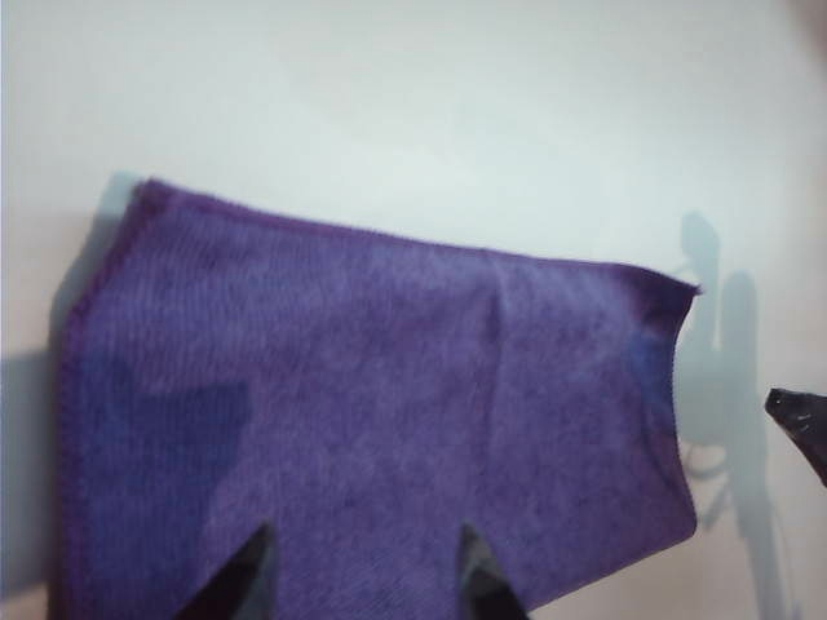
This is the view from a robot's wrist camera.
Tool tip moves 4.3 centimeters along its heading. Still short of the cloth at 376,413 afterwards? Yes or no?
Yes
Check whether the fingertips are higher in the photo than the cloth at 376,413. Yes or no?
No
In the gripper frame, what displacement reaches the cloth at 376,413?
Left by 0.8 centimeters / down by 4.7 centimeters / forward by 9.2 centimeters
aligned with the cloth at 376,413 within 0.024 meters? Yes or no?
No
